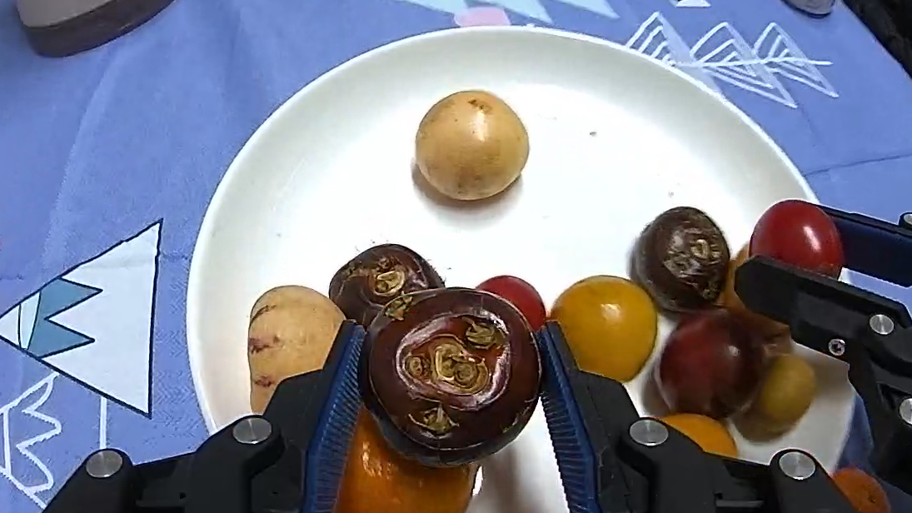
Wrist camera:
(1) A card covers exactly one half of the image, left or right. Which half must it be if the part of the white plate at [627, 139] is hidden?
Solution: Right.
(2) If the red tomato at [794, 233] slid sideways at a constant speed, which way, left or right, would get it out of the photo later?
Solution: Left.
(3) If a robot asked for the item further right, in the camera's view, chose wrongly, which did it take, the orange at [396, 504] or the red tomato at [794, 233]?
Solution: The orange.
